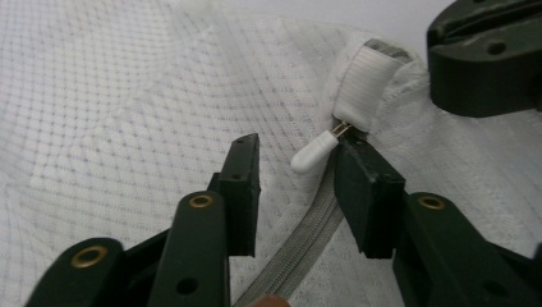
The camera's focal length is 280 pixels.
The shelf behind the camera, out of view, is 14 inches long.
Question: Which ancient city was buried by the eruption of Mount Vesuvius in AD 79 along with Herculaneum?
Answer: Pompeii was buried along with Herculaneum by the eruption of Mount Vesuvius.

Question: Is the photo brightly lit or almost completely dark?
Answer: Brightly lit

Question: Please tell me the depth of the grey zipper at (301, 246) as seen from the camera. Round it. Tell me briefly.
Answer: Depth: 4 in.

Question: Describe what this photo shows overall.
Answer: A black gripper with two jaws is held over white, mesh-textured fabric. A grey zipper runs through the fabric, and its white-tipped pull lies between the jaws. Another dark object sits at the upper right.

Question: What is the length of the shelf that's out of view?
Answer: 14 inches

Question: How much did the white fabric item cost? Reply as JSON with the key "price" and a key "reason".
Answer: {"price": null, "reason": "The price can't be told from the photo."}

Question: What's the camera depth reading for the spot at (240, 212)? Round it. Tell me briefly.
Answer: Depth: 3 in.

